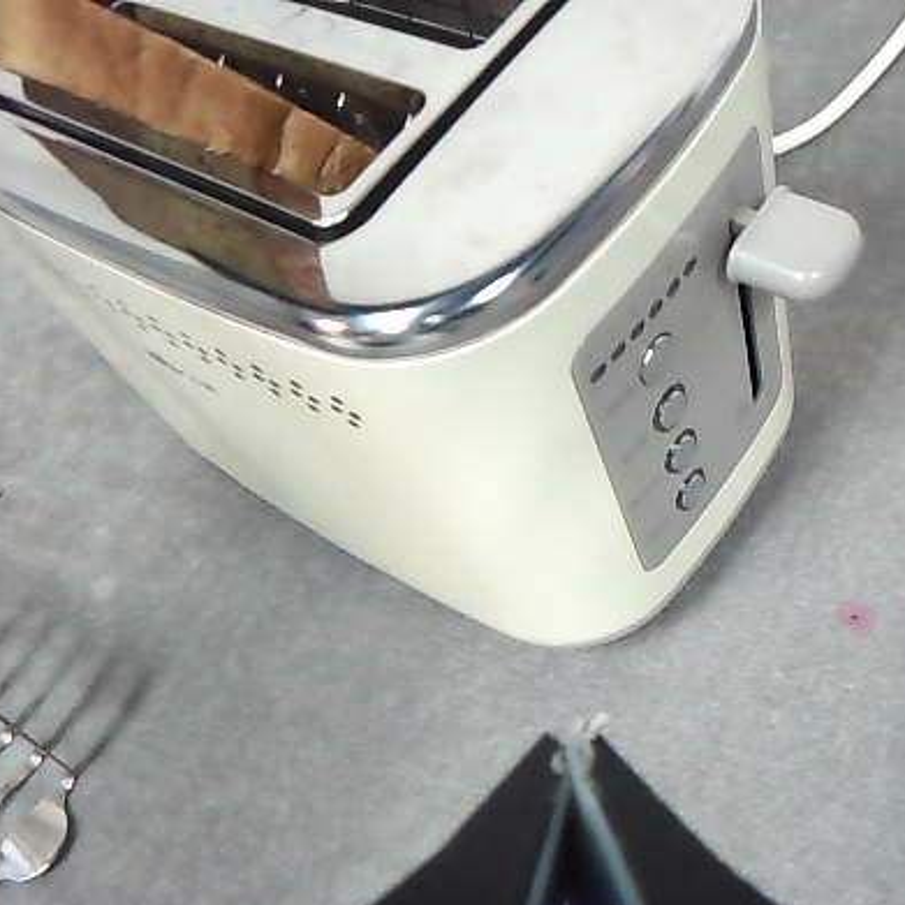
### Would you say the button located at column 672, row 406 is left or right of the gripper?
right

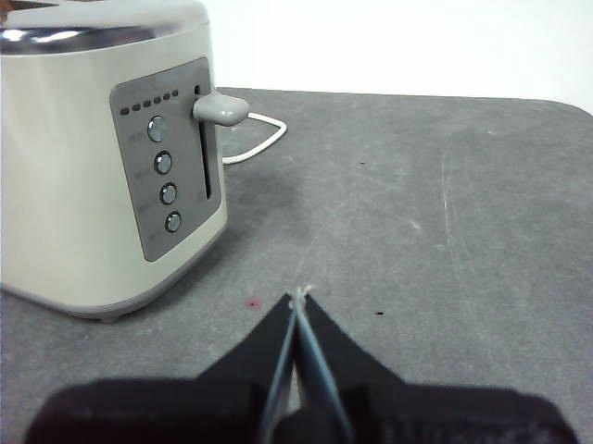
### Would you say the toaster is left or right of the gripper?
left

